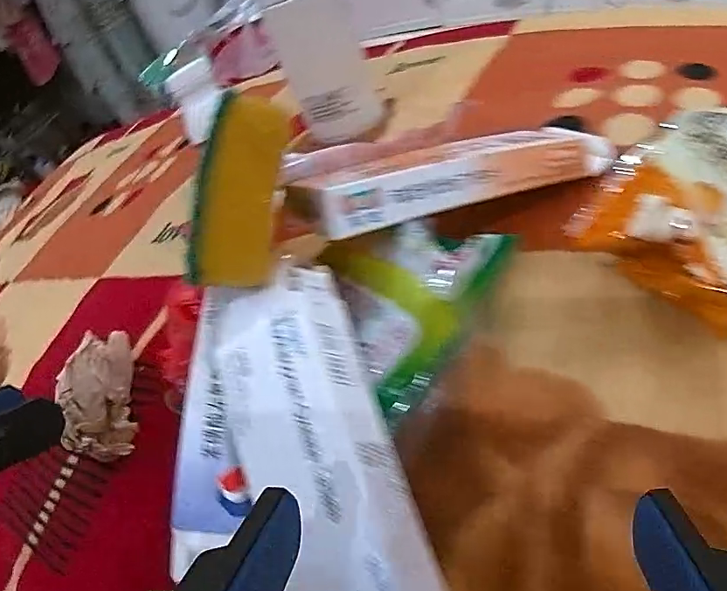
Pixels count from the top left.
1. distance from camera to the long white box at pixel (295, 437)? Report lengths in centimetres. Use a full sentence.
The long white box at pixel (295, 437) appears at a camera distance of 15.9 centimetres.
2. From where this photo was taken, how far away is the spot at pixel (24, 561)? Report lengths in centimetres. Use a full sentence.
From the viewpoint of this photo, the spot at pixel (24, 561) is 23.7 centimetres away.
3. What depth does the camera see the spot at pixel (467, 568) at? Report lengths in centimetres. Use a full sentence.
From the viewpoint of this photo, the spot at pixel (467, 568) is 15.0 centimetres away.
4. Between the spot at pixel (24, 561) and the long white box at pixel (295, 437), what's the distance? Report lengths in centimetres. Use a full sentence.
The spot at pixel (24, 561) and the long white box at pixel (295, 437) sit about 22.0 centimetres from each other.
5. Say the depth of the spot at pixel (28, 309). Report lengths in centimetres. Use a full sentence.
The scene depth at the spot at pixel (28, 309) is 48.0 centimetres.
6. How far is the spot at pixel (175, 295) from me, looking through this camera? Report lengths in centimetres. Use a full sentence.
The estimated depth of the spot at pixel (175, 295) from the camera is 26.4 centimetres.
